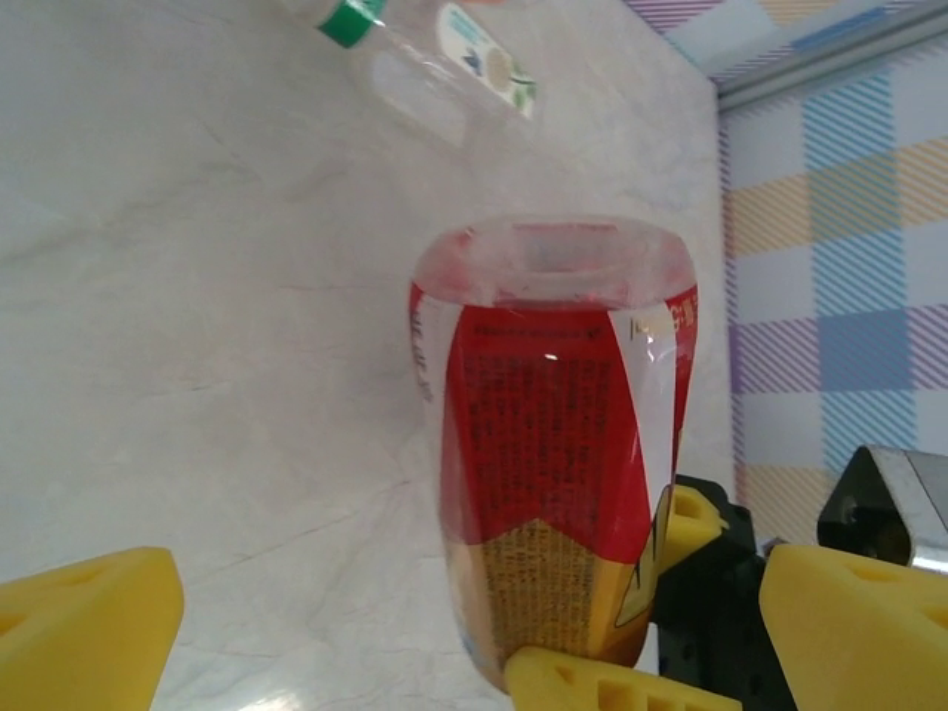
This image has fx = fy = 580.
**If they were exactly equal in size, which would fill less of the frame: the red-and-gold labelled bottle @ (556,445) or the green-capped bottle @ (430,52)?
[A] the green-capped bottle [B] the red-and-gold labelled bottle**
A

**If the camera focused exactly on the green-capped bottle @ (430,52), would the red-and-gold labelled bottle @ (556,445) be blurred because it lies in front of the focus or behind the focus?
[A] in front of the focus [B] behind the focus**
A

